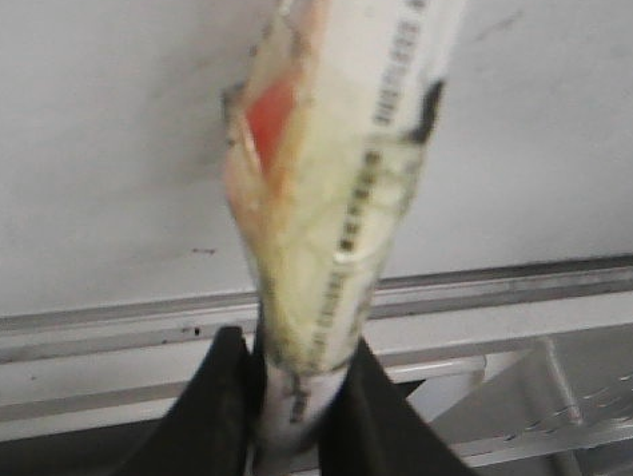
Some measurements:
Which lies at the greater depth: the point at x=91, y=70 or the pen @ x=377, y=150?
The point at x=91, y=70 is farther.
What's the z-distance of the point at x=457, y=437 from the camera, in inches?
Its depth is about 21.5 in.
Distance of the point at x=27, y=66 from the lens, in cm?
About 8.6 cm from the camera.
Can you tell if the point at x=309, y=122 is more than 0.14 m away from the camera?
no
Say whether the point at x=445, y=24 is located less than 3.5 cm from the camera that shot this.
no
